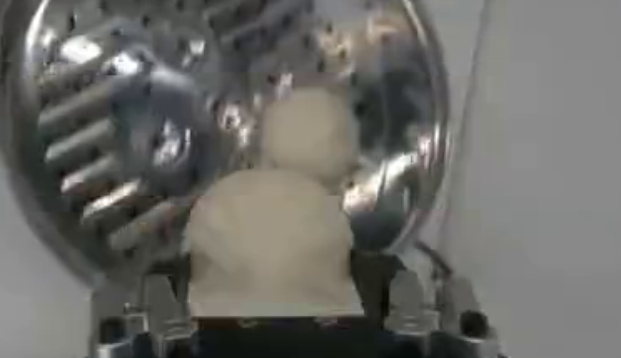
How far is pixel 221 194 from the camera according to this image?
21.4cm

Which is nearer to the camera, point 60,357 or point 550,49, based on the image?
point 60,357

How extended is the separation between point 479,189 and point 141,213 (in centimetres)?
37.2

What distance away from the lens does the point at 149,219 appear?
0.358m

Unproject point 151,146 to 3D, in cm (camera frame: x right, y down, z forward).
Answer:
(-11.0, -2.2, 36.6)

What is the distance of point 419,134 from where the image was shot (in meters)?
0.372

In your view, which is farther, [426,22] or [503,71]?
[503,71]

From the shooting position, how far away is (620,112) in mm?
460

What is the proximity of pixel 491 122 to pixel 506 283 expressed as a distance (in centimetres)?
18.7

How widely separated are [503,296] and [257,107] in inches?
11.07

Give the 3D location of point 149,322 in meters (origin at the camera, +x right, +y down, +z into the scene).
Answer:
(-0.039, 0.035, 0.132)

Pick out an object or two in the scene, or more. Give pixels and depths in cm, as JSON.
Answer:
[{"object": "resting bun", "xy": [307, 136], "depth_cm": 37.2}, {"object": "tray", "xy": [127, 72], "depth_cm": 36.6}]

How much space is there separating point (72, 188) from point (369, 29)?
0.810 ft

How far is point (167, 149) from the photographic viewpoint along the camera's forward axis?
37.1 centimetres

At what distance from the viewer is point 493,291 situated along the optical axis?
1.716 feet

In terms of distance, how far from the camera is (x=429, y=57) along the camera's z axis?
0.379 meters

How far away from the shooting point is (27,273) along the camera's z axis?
450 millimetres
